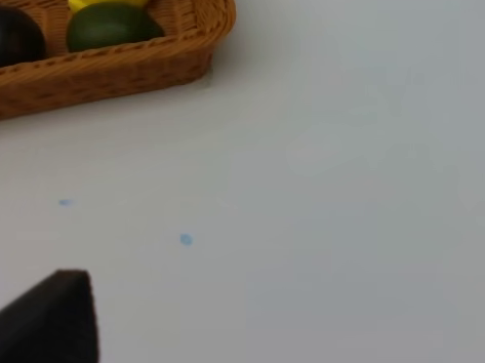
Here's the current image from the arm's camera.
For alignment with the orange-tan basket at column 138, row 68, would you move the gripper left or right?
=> left
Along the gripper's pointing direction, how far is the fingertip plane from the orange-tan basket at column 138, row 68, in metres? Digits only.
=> 0.373
